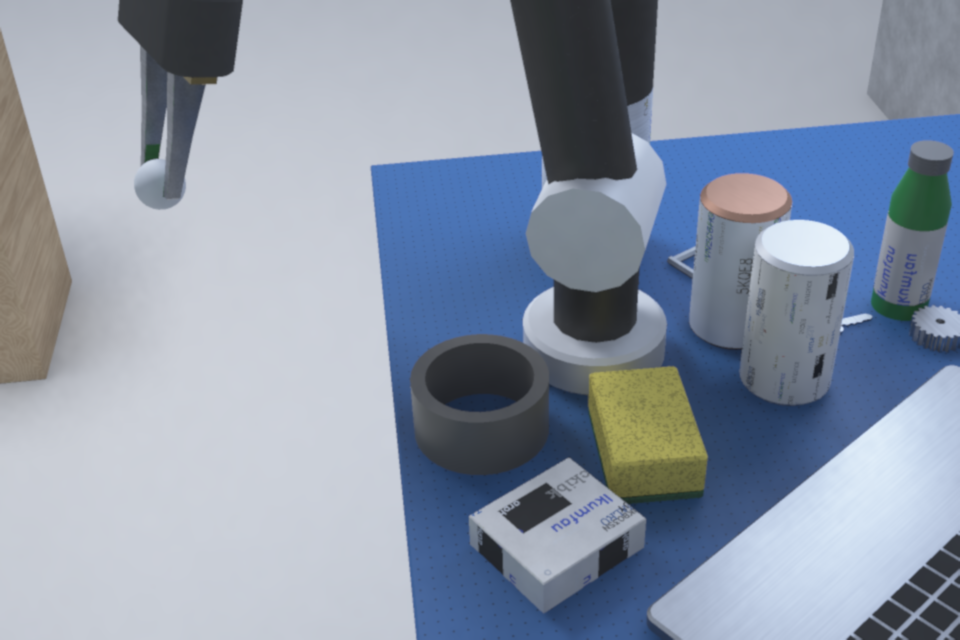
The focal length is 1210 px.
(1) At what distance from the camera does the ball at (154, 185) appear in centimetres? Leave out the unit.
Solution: 93.6
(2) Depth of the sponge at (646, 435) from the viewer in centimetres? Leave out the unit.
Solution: 80.2
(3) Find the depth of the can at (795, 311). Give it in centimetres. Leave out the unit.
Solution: 82.3
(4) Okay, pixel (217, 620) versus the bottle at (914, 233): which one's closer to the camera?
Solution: bottle at (914, 233)
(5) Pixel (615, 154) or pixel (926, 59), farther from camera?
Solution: pixel (926, 59)
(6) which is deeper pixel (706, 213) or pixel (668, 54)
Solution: pixel (668, 54)
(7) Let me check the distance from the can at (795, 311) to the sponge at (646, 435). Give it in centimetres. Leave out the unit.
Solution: 13.5
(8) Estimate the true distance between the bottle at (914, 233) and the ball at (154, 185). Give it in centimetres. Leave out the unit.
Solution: 57.9
